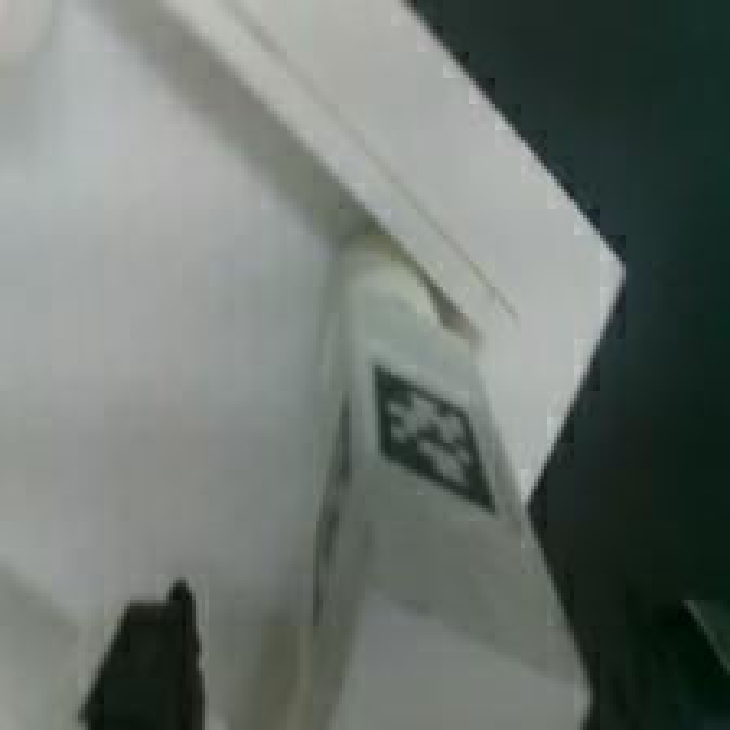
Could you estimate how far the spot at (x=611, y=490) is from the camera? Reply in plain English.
The distance from the camera to the spot at (x=611, y=490) is 0.179m.
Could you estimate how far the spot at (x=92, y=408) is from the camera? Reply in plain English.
The distance from the camera to the spot at (x=92, y=408) is 0.158m.
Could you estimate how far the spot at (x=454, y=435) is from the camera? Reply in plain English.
The distance from the camera to the spot at (x=454, y=435) is 0.094m.
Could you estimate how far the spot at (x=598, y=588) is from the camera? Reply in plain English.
The distance from the camera to the spot at (x=598, y=588) is 0.186m.
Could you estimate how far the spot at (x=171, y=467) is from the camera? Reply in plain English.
The distance from the camera to the spot at (x=171, y=467) is 0.163m.
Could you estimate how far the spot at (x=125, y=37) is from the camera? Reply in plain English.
The distance from the camera to the spot at (x=125, y=37) is 0.137m.
